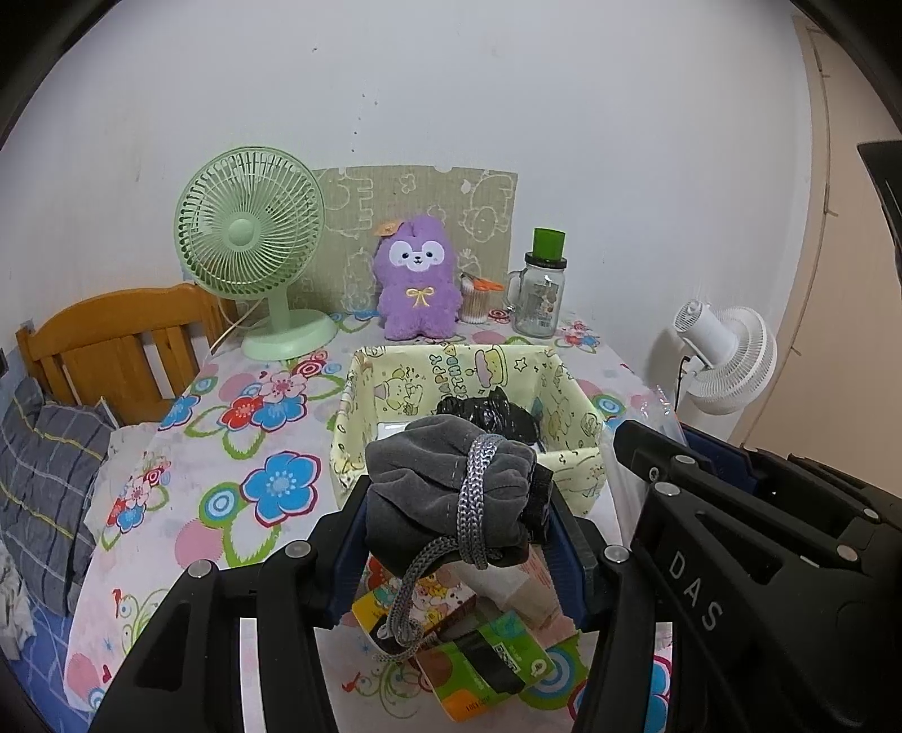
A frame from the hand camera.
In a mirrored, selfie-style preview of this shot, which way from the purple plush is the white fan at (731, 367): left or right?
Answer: left
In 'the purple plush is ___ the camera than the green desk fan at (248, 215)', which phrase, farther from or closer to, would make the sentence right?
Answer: farther from
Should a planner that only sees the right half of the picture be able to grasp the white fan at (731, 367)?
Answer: yes
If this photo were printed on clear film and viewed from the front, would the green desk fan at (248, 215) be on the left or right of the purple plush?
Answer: left
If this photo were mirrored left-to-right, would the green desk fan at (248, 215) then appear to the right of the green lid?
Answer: yes
